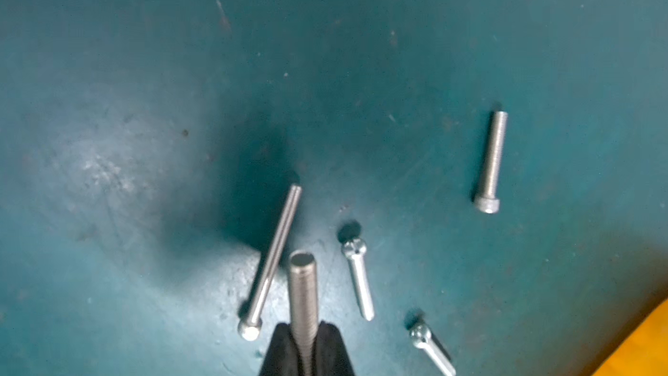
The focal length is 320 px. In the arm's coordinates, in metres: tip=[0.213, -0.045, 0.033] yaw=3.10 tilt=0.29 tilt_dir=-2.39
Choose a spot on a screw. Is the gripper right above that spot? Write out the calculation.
Screw: pixel (352, 249)
Spot straight below the gripper: (309, 344)
Offset right in the picture ≈ 0.020 m
Offset up in the picture ≈ 0.015 m
Picture right, in the arm's axes = (cos(yaw), sin(yaw)) = (cos(3.10), sin(3.10)) = (-0.999, 0.042)
Picture up, in the arm's axes = (-sin(yaw), cos(yaw)) = (-0.042, -0.999)
Move = offset right × picture right + offset up × picture up = 0.020 × (-0.999, 0.042) + 0.015 × (-0.042, -0.999) = (-0.021, -0.014) m
Target = tip + move = (0.213, -0.045) + (-0.021, -0.014) = (0.192, -0.059) m
Length of the move = √((-0.021)² + (-0.014)²) = 0.025 m
Lined up (within 0.02 m)? 0.025 ≥ 0.02, so no
